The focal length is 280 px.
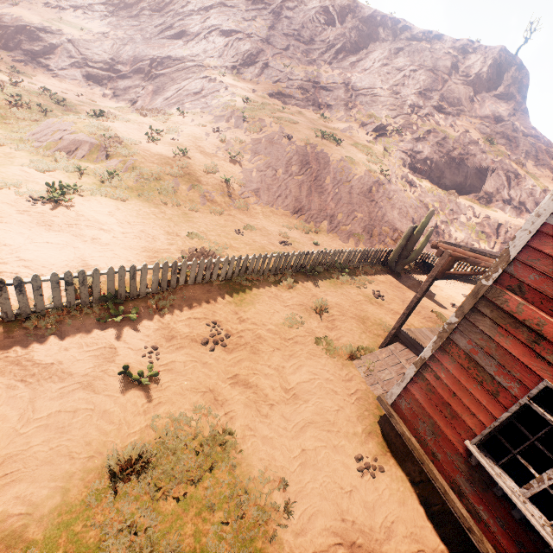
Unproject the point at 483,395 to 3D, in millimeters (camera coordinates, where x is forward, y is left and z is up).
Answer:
(4047, -3029, -1739)

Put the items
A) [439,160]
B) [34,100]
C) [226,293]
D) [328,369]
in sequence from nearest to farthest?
[328,369] → [226,293] → [34,100] → [439,160]

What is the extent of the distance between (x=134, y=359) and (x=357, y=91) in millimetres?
34135

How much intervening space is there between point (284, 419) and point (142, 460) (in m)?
2.61

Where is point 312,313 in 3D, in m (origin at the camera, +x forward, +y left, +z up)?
(8.55, -1.11, -1.14)

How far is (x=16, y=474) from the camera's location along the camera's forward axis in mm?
3662

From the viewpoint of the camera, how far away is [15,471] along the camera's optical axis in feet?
12.1

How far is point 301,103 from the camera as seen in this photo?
2689 cm

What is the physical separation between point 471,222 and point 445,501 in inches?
881

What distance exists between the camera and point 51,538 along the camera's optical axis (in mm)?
3281

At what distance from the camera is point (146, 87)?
27281 millimetres

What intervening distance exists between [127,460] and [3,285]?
3.94m

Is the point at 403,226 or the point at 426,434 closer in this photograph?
the point at 426,434

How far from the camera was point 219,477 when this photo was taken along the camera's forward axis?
4.36 m

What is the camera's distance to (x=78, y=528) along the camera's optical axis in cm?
343

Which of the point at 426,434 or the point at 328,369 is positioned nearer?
the point at 426,434

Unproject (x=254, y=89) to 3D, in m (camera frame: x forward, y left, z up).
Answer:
(26.08, 2.08, 17.64)

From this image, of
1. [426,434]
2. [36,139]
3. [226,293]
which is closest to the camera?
[426,434]

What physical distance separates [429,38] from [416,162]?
2710 cm

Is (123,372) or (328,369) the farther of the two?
(328,369)

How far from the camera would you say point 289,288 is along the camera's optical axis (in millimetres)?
9273

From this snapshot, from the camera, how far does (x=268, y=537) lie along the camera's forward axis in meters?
3.93

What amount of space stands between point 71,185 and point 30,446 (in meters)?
10.1
